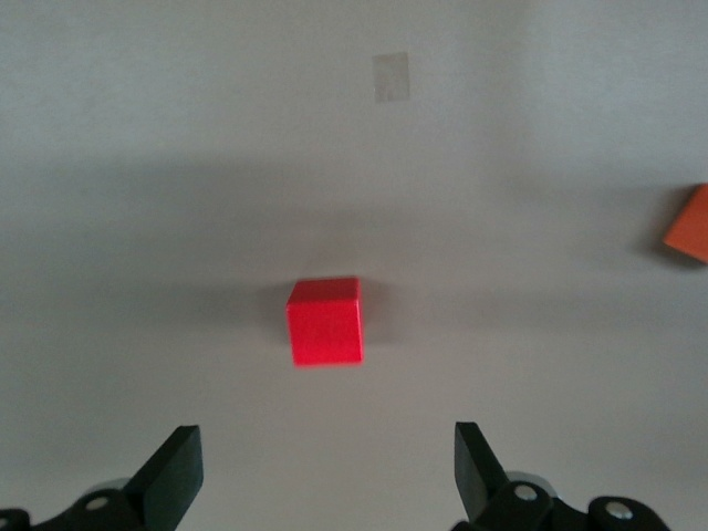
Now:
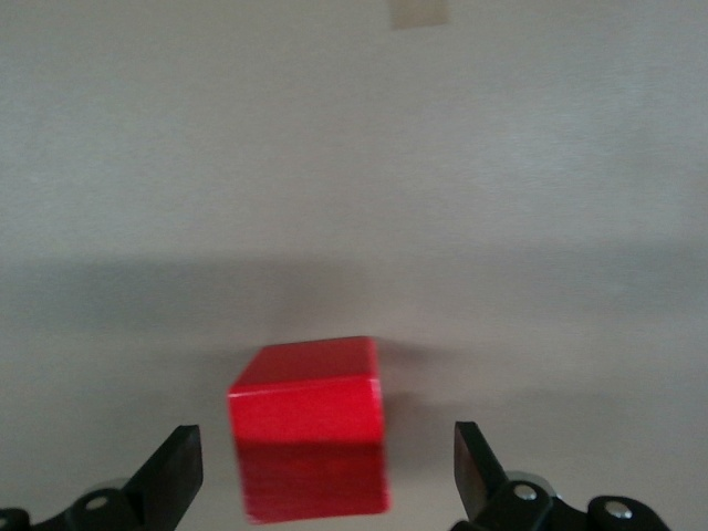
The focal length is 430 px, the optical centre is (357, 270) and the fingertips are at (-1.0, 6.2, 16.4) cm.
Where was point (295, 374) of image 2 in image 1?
[318, 298]
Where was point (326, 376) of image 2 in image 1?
[334, 299]
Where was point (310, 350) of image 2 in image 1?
[324, 283]
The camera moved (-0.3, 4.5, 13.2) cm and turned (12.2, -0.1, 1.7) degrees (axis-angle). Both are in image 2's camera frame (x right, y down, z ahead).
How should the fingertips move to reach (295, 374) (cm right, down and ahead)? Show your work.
Same point in image 1: (318, 298)
Lens distortion: small
Without the rotation = (318, 298) rotated by (-12.2, 0.1, -1.7) degrees = (320, 394)
Shift in x = 320 − 295 = 25 px
Pixels from centre = 320 − 357 = -37 px
Depth = (focal length × move right − pixels from centre × move ahead) ÷ shift = (430 × (-0.3) − (-37) × 13.2) ÷ 25 = (-129 − (-488.4)) ÷ 25 = 359.4 ÷ 25 = 14.4 cm
Right of the camera = (x − centre x) × depth ÷ focal length = (295 − 357) × 14.4 ÷ 430 = -2.1 cm
Down from the camera = (y − centre y) × depth ÷ focal length = (374 − 270) × 14.4 ÷ 430 = 3.5 cm
From the fingertips = (right, down, depth) − fingertips = (-2.1, 3.5, 14.4) − (-1.0, 6.2, 16.4) = (-1.1, -2.7, -2.0) cm
Would closing now pinch that exact spot? no
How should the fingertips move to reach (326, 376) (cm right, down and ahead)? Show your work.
Same point in image 1: (334, 299)
Lens distortion: small, but the shift is too small to rely on once the turn is undone
Depth by eye ≈ 14.5 cm
Right of the camera = (x − centre x) × depth ÷ focal length = (326 − 357) × 14.5 ÷ 430 = -1.0 cm
Down from the camera = (y − centre y) × depth ÷ focal length = (376 − 270) × 14.5 ÷ 430 = 3.6 cm
From the fingertips = (right, down, depth) − fingertips = (-1.0, 3.6, 14.5) − (-1.0, 6.2, 16.4) = (0.0, -2.6, -1.9) cm
Would closing now pinch that exact spot? no
